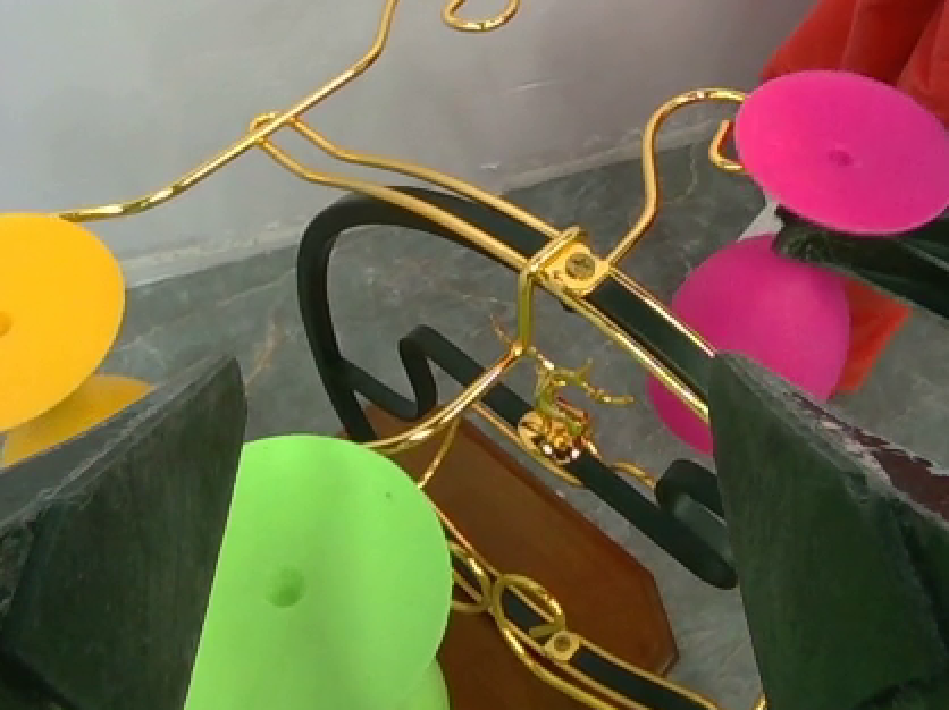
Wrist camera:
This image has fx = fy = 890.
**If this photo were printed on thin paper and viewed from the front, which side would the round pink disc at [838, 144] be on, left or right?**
right

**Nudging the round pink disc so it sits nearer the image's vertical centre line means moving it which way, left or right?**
left

